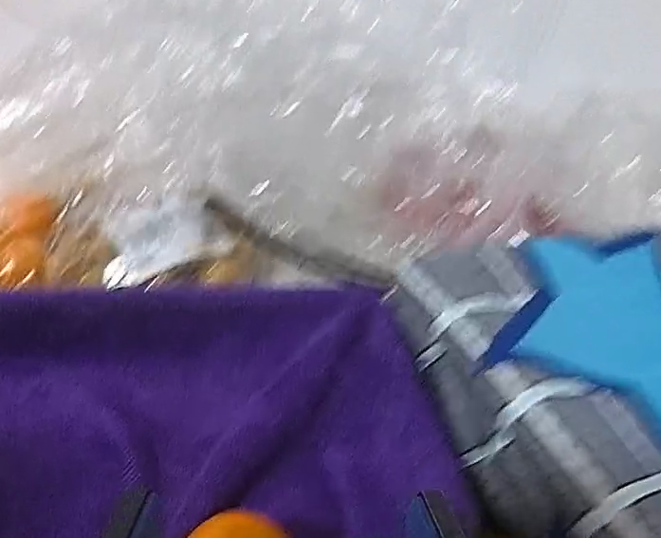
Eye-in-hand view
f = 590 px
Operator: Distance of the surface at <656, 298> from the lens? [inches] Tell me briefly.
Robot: From where the picture was taken, the surface at <656, 298> is about 9.9 inches away.
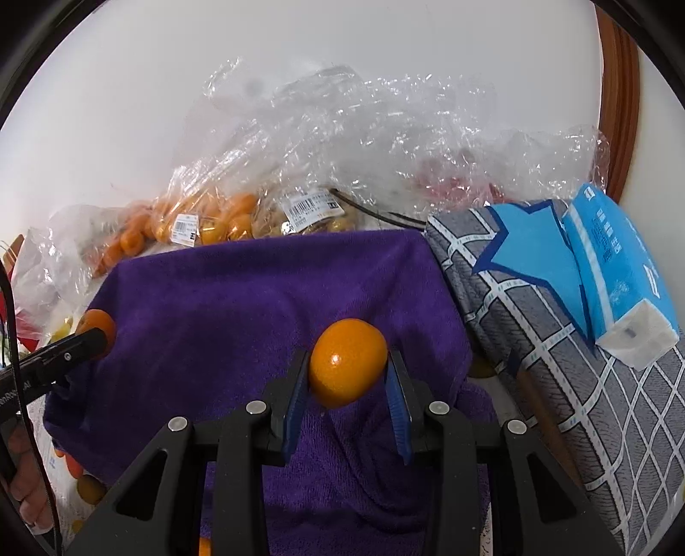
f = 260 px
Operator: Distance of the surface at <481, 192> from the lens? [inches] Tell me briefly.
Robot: From where the picture was taken, the surface at <481, 192> is about 8.9 inches away.
